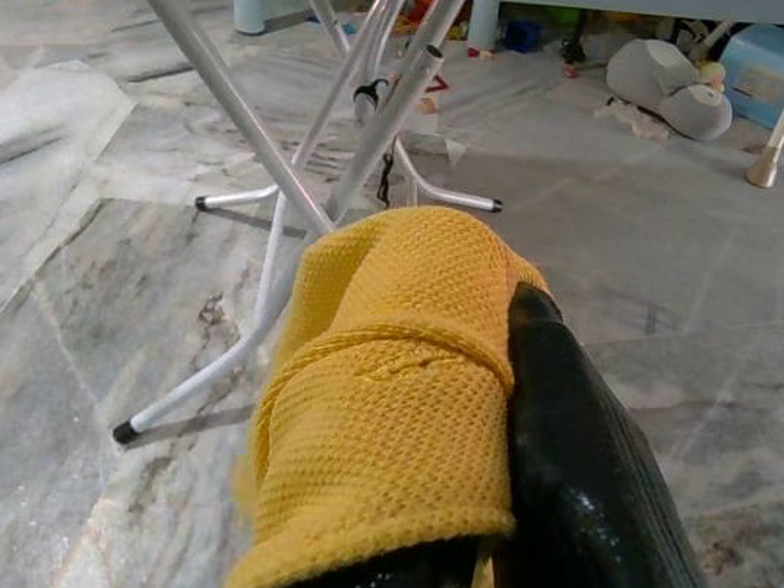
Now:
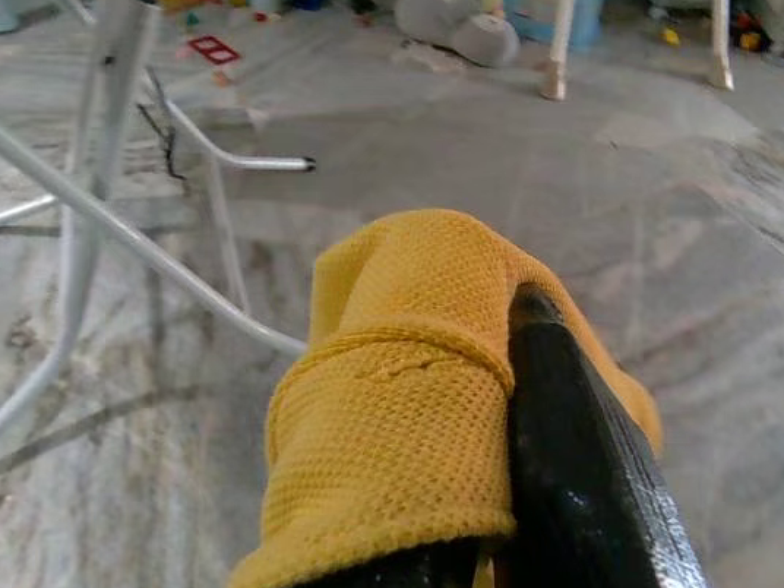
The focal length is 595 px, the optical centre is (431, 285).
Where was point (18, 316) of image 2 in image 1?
[213, 294]
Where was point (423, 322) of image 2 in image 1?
moved
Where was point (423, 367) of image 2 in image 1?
moved
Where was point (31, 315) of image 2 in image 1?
[223, 295]
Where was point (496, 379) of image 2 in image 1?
on the gripper
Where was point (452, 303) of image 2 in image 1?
moved
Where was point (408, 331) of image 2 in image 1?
moved
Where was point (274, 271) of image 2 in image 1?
hidden
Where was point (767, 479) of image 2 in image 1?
out of view
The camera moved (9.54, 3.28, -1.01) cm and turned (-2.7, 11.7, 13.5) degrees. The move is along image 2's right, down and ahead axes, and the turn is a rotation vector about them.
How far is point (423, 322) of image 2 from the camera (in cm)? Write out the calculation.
Same point in image 1: it moved, so can't triangulate
Depth by eye ~ 6.6 cm
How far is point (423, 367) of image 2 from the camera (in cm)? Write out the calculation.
Same point in image 1: it moved, so can't triangulate
Depth by eye ~ 6.2 cm
